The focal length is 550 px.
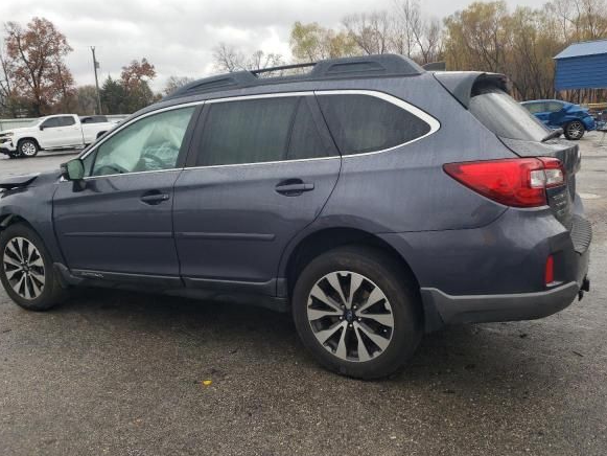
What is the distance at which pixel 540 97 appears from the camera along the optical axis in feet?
161

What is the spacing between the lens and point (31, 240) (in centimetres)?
457

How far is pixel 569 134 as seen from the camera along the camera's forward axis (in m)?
22.4

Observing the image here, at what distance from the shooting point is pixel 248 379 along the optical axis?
3.36 m

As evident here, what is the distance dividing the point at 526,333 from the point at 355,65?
7.15 feet

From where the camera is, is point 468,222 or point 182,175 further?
point 182,175

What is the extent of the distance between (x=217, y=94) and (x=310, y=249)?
1.30 m

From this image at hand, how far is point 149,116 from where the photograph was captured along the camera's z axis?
161 inches

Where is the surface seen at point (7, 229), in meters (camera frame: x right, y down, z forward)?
(-2.54, 0.01, 4.72)

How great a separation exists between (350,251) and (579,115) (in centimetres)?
2211

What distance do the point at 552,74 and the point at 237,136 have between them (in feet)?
168

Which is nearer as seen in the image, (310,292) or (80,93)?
(310,292)

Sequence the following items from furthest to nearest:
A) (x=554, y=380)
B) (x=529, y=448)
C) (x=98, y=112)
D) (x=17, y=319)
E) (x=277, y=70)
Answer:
(x=98, y=112) > (x=17, y=319) > (x=277, y=70) > (x=554, y=380) > (x=529, y=448)

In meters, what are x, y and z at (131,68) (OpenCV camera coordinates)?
(-22.78, -21.05, 72.83)

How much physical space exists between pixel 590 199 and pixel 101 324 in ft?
26.1

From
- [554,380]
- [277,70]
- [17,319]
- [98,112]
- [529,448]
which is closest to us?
[529,448]

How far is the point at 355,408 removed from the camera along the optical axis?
298 centimetres

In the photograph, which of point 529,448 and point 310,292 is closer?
point 529,448

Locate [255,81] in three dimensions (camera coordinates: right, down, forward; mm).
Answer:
(-324, -988, 3720)

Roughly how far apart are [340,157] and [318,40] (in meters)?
54.7

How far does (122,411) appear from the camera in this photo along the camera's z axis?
303 cm

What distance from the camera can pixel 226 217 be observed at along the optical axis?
3488 mm

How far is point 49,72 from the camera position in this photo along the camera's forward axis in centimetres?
5862
